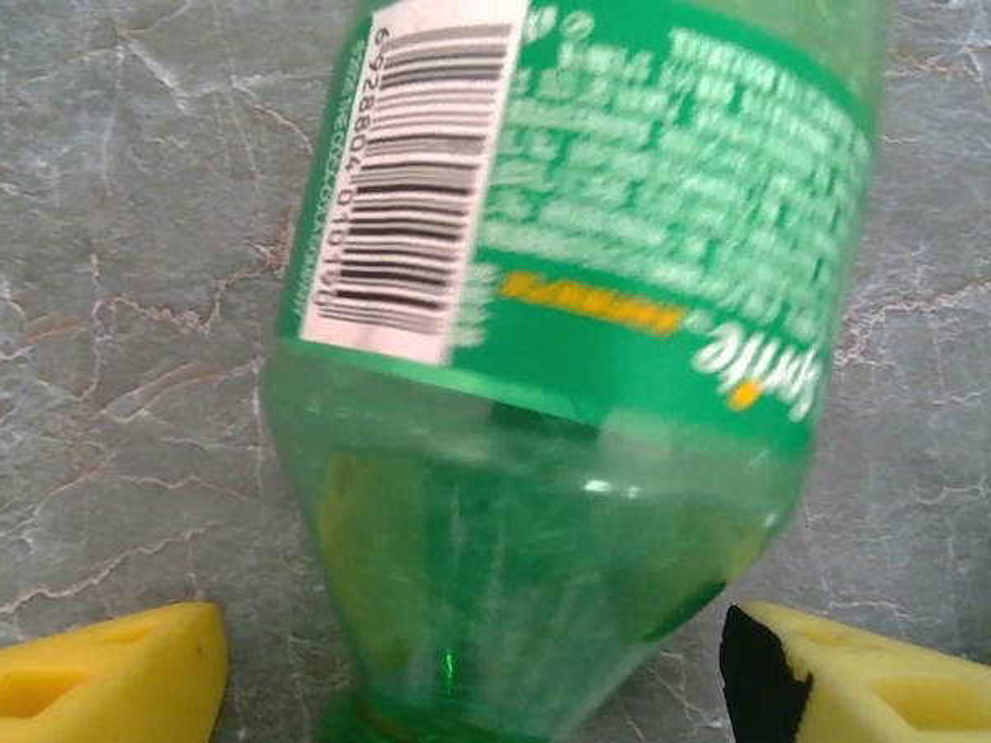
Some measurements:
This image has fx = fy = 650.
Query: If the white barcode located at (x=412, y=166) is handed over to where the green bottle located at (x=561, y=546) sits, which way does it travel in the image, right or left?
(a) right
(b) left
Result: a
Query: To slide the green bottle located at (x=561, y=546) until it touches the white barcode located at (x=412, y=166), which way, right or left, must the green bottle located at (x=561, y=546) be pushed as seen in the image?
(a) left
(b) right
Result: a
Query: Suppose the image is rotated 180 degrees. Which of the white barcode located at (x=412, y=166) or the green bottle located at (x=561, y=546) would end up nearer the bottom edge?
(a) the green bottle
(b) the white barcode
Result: b
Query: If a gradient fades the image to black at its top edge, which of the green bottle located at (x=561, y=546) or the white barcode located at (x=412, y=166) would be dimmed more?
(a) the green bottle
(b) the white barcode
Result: b
